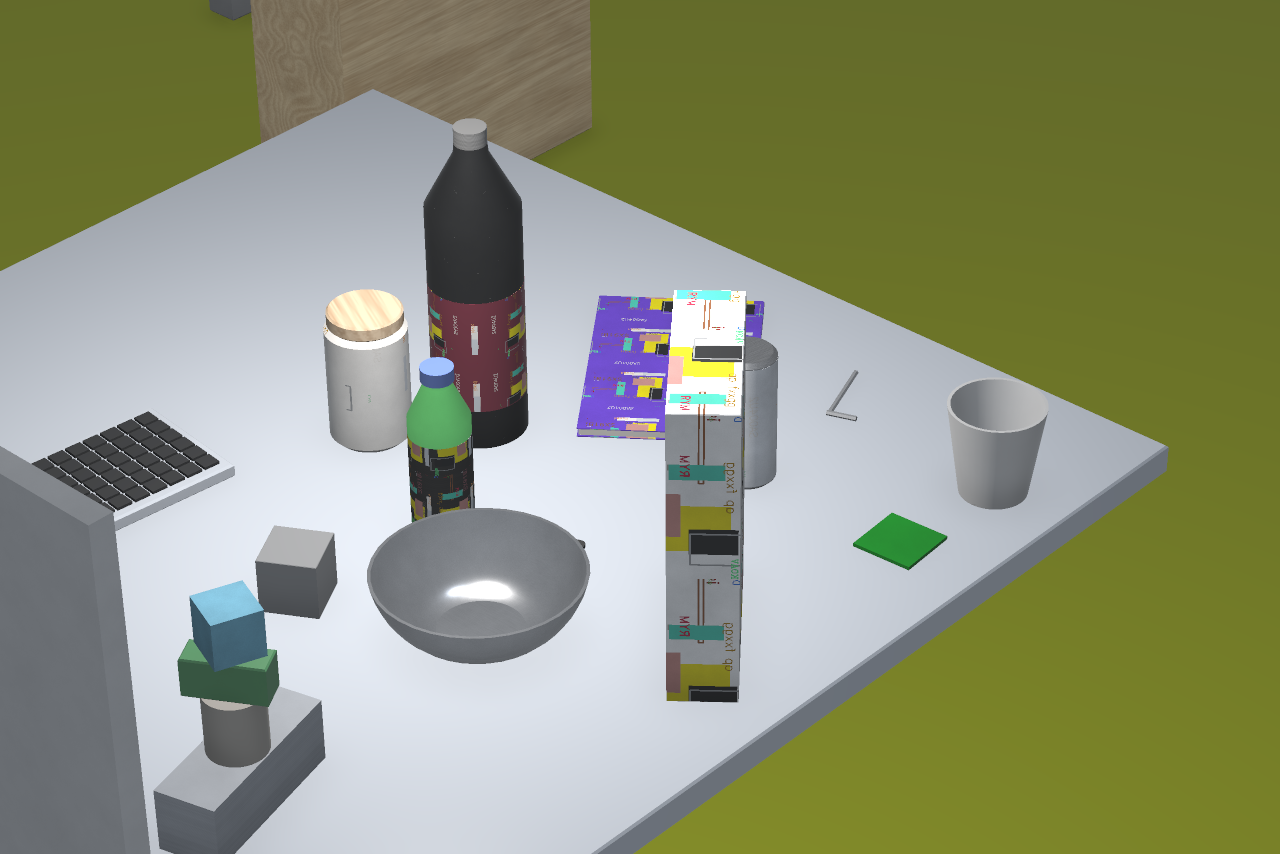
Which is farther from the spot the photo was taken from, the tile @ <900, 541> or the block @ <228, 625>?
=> The tile
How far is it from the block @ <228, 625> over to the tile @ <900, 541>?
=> 2.2 ft
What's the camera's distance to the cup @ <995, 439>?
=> 10.1 ft
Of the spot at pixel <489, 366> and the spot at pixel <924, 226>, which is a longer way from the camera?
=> The spot at pixel <924, 226>
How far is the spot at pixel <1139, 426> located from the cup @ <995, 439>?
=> 5.0 ft
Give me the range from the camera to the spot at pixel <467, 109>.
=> 16.4 ft
